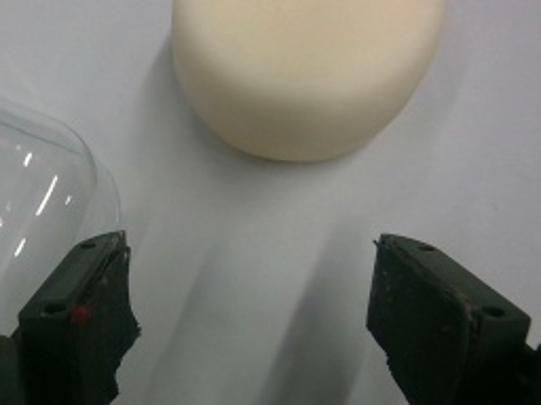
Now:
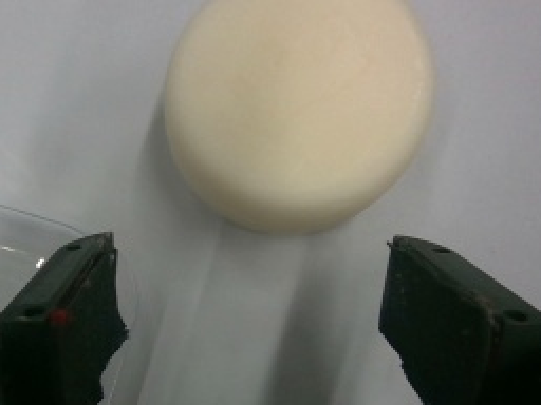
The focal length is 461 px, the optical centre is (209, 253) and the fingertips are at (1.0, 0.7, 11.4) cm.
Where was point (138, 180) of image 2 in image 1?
[141, 102]
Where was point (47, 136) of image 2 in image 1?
[58, 50]
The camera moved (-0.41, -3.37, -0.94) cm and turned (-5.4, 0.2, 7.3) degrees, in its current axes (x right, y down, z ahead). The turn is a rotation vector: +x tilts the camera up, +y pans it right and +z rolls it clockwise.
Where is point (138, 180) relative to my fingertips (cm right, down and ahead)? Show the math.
In image 1: (141, 102)
Lens distortion: small
Without the rotation = (141, 102) rotated by (5.4, -0.2, -7.3) degrees = (115, 63)
Shift in y = 63 - 180 = -117 px
Pixels from centre = 63 - 253 = -190 px
Depth = (focal length × move down - pixels from centre × move ahead) / shift = (461 × (-3.37) - (-190) × (-0.94)) / (-117) = (-1553.57 - 178.6) / (-117) = -1732.17 / (-117) = 14.8 cm
Right of the camera = (x - centre x) × depth / focal length = (138 - 209) × 14.8 / 461 = -2.3 cm
Down from the camera = (y - centre y) × depth / focal length = (180 - 253) × 14.8 / 461 = -2.3 cm
From the fingertips = (right, down, depth) - fingertips = (-2.3, -2.3, 14.8) - (1.0, 0.7, 11.4) = (-3.3, -3.0, 3.4) cm
If I closed now, would that point be between the fingertips? no
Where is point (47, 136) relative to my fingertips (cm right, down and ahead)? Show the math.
In image 1: (58, 50)
Lens distortion: small
Without the rotation = (58, 50) rotated by (5.4, -0.2, -7.3) degrees = (21, 18)
Shift in y = 18 - 136 = -118 px
Pixels from centre = 18 - 253 = -235 px
Depth = (focal length × move down - pixels from centre × move ahead) / shift = (461 × (-3.37) - (-235) × (-0.94)) / (-118) = (-1553.57 - 220.9) / (-118) = -1774.47 / (-118) = 15.0 cm
Right of the camera = (x - centre x) × depth / focal length = (47 - 209) × 15.0 / 461 = -5.3 cm
Down from the camera = (y - centre y) × depth / focal length = (136 - 253) × 15.0 / 461 = -3.8 cm
From the fingertips = (right, down, depth) - fingertips = (-5.3, -3.8, 15.0) - (1.0, 0.7, 11.4) = (-6.3, -4.5, 3.6) cm
If I closed now, would that point be between the fingertips? no
